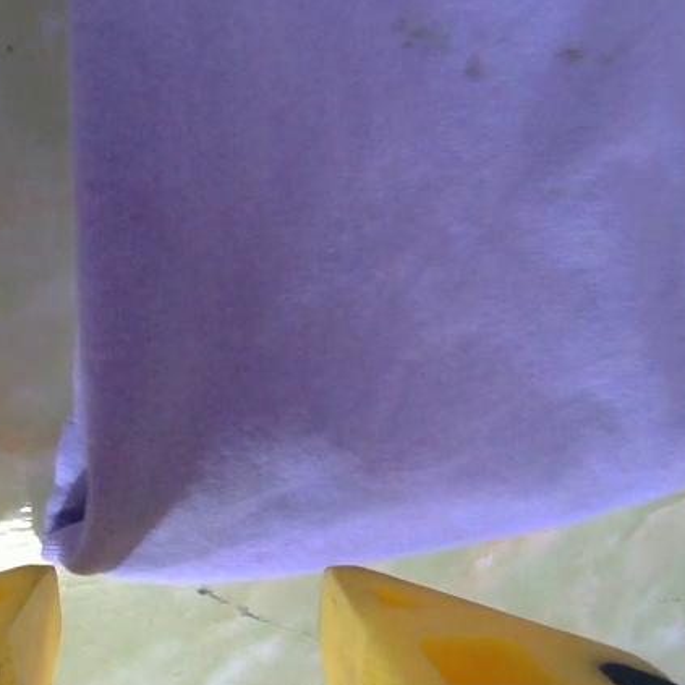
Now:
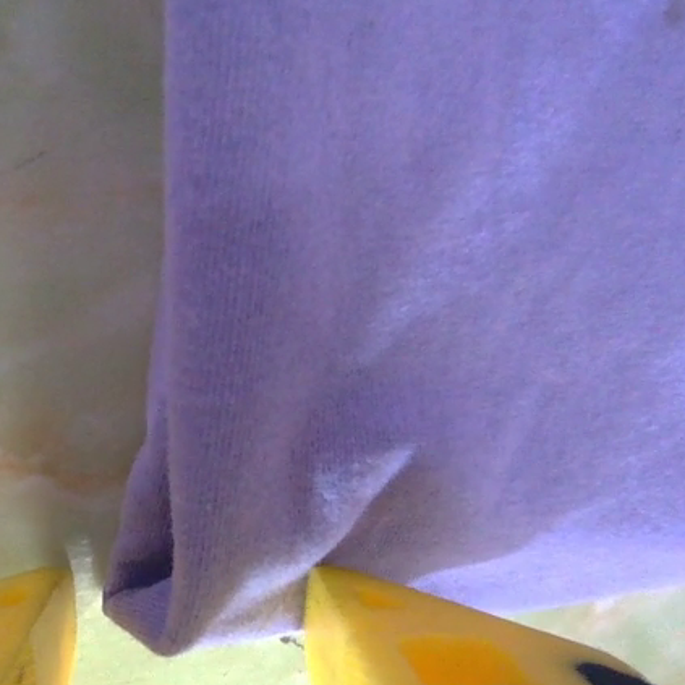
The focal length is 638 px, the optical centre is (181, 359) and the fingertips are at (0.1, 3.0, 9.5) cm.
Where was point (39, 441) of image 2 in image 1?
out of view
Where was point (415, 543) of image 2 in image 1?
[306, 497]
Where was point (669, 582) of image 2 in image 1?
[523, 528]
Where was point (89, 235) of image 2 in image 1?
[22, 238]
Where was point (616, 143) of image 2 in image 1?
[441, 167]
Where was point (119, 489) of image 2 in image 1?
[51, 452]
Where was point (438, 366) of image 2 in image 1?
[316, 346]
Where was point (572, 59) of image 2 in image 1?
[401, 102]
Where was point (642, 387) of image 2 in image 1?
[483, 363]
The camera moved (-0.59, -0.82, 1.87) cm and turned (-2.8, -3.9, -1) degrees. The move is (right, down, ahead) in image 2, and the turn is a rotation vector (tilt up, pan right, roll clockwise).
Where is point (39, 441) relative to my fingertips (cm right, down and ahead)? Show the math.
Match in image 1: out of view, so can't triangulate
Depth by eye ≈ 8.4 cm
Right of the camera = (x − centre x) × depth ÷ focal length = (39 − 181) × 8.4 ÷ 638 = -1.9 cm
Down from the camera = (y − centre y) × depth ÷ focal length = (441 − 359) × 8.4 ÷ 638 = 1.1 cm
Offset = (right, down, depth) − fingertips = (-1.9, 1.1, 8.4) − (0.1, 3.0, 9.5) = (-2.0, -1.9, -1.1) cm
Between the fingers? no
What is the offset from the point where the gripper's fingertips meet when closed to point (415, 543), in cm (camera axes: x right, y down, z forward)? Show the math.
Match in image 1: (306, 497)
Lens distortion: small
With the camera's turn undone = (306, 497) rotated by (2.8, 3.9, 1) degrees = (348, 469)
Disparity in y = 469 − 543 = -74 px
Pixels from centre = 469 − 359 = 110 px
Depth = (focal length × move down − pixels from centre × move ahead) ÷ disparity = (638 × (-0.82) − 110 × 1.87) ÷ (-74) = (-523.16 − 205.7) ÷ (-74) = -728.86 ÷ (-74) = 9.8 cm
Right of the camera = (x − centre x) × depth ÷ focal length = (415 − 181) × 9.8 ÷ 638 = 3.6 cm
Down from the camera = (y − centre y) × depth ÷ focal length = (543 − 359) × 9.8 ÷ 638 = 2.8 cm
Offset = (right, down, depth) − fingertips = (3.6, 2.8, 9.8) − (0.1, 3.0, 9.5) = (3.5, -0.2, 0.3) cm
Between the fingers? maybe
